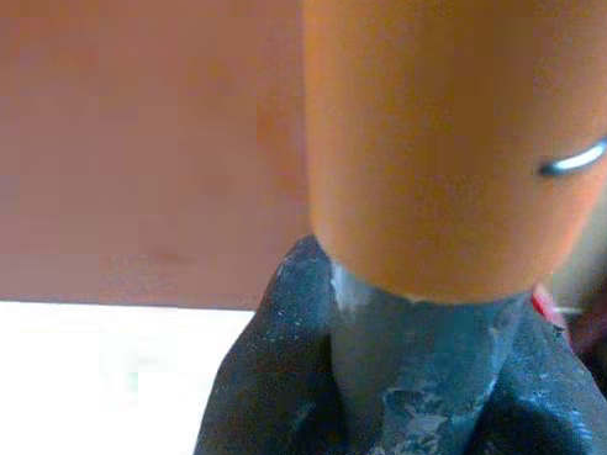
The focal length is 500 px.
**Say the depth of the surface at [191, 340]. I need it in cm. Return JSON.**
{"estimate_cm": 93.2}

**how far the surface at [294, 269] from the surface at [106, 316]
I need it in cm. Return JSON.**
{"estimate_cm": 94.7}

**What's the depth to the surface at [106, 316]? I need it in cm. Return JSON.**
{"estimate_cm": 93.9}

**Quick check: how far is the surface at [191, 340] from the surface at [564, 189]? I need it in cm. Return JSON.**
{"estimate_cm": 93.5}

